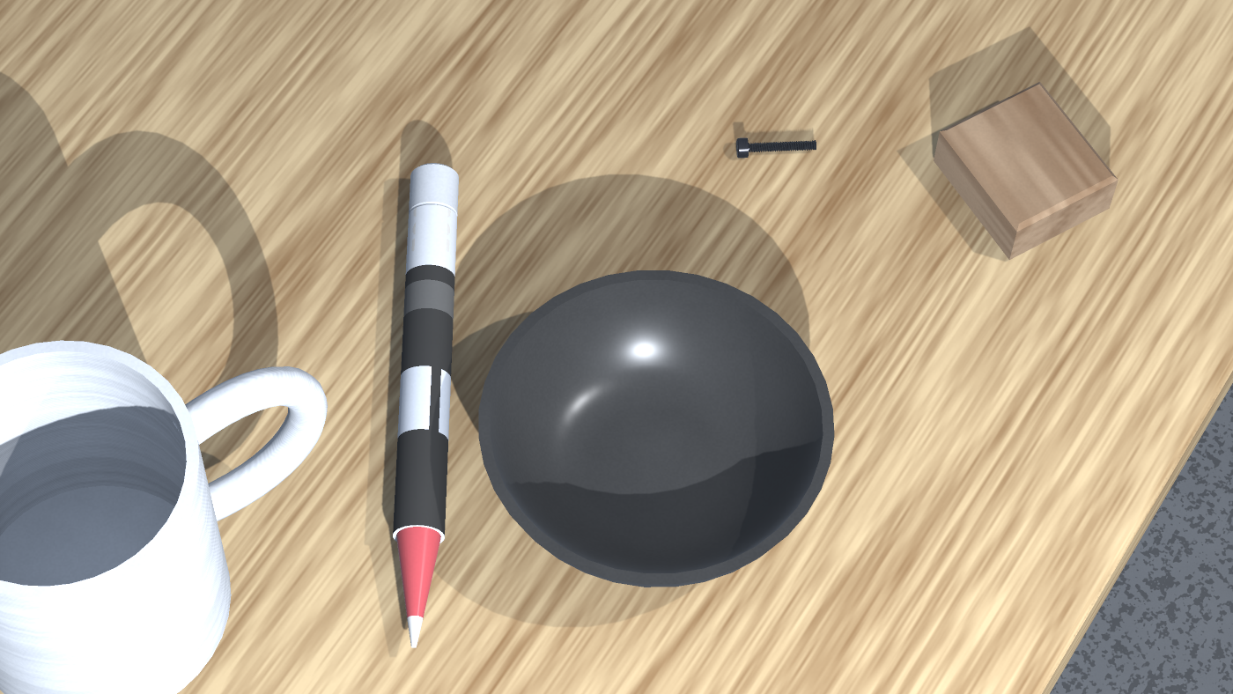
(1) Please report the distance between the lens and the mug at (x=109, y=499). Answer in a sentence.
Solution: The camera is 75.0 centimetres from the mug at (x=109, y=499).
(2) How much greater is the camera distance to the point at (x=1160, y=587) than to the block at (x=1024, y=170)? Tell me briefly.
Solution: 64.6 centimetres.
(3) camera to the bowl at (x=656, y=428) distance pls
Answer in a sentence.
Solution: That's 76.3 centimetres.
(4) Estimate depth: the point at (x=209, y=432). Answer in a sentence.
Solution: That's 69.4 centimetres.
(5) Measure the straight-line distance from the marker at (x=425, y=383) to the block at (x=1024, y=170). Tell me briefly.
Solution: Roughly 17.8 centimetres.
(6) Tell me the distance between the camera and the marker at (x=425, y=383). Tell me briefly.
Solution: Depth: 75.8 centimetres.
